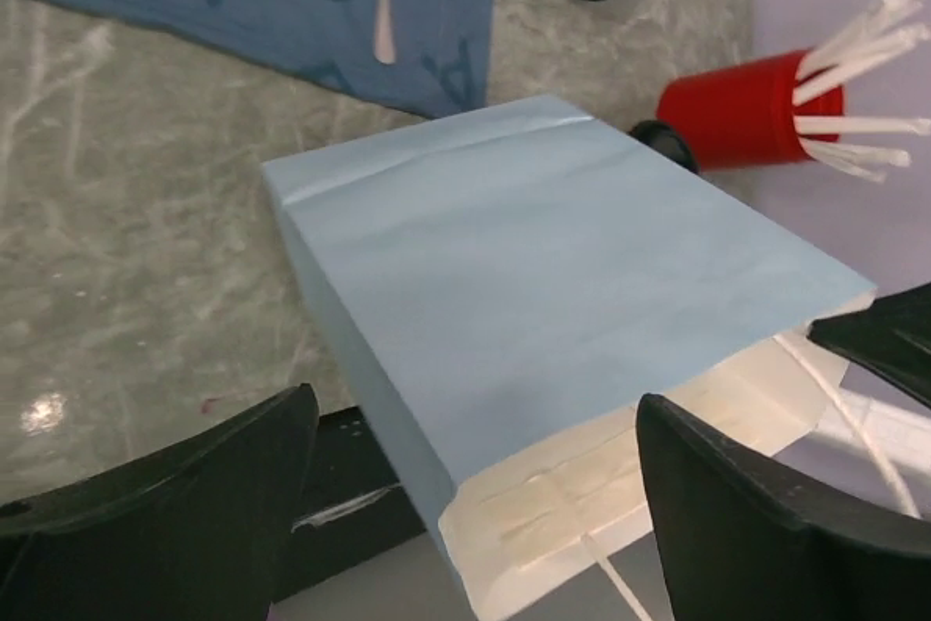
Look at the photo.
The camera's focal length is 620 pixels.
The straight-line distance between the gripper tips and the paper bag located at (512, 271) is 13.5 centimetres.
